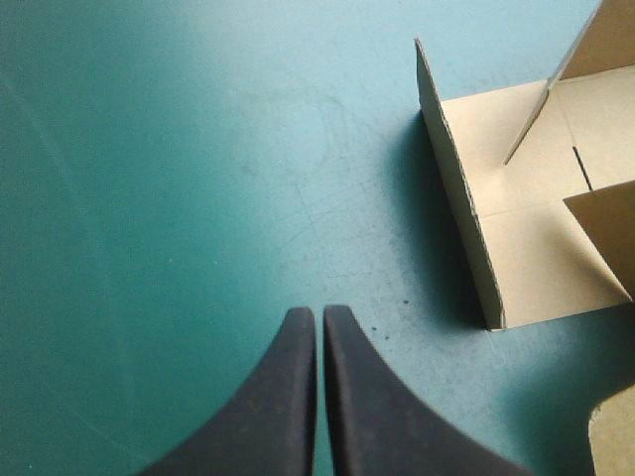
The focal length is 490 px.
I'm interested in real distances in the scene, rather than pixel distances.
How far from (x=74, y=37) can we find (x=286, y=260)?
0.257 m

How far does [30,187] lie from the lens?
1.219 feet

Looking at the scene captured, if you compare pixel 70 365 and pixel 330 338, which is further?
pixel 70 365

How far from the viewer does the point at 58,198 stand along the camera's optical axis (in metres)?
0.369

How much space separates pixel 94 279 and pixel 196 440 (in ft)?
1.050

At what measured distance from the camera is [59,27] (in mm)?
411

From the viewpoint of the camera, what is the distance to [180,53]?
1.328ft

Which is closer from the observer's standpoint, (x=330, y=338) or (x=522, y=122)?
(x=330, y=338)

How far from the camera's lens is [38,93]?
39.4cm

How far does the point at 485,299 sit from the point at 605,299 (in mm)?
90

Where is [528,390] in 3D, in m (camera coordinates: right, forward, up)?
(0.145, 0.336, -0.120)

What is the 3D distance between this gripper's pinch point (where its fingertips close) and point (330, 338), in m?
0.023

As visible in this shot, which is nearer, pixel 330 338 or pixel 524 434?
pixel 330 338

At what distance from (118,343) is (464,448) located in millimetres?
324

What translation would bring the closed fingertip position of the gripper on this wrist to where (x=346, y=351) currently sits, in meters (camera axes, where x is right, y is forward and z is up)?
(0.005, -0.028, 0.006)

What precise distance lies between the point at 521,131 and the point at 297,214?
185 mm

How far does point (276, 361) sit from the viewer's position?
9.0cm

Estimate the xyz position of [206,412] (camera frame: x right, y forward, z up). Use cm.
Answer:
(-7.1, 33.0, -13.3)

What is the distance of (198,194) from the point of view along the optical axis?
1.219 feet

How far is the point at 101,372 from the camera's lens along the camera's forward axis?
33.6 cm

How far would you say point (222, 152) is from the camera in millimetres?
381

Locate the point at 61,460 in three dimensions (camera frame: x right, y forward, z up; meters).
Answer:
(-0.163, 0.320, -0.160)

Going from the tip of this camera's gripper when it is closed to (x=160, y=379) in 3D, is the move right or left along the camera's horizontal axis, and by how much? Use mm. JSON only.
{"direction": "left", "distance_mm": 106}

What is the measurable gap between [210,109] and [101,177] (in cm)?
9.8

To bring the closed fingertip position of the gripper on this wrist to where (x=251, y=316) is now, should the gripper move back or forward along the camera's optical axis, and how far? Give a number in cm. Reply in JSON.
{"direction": "forward", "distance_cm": 22.8}
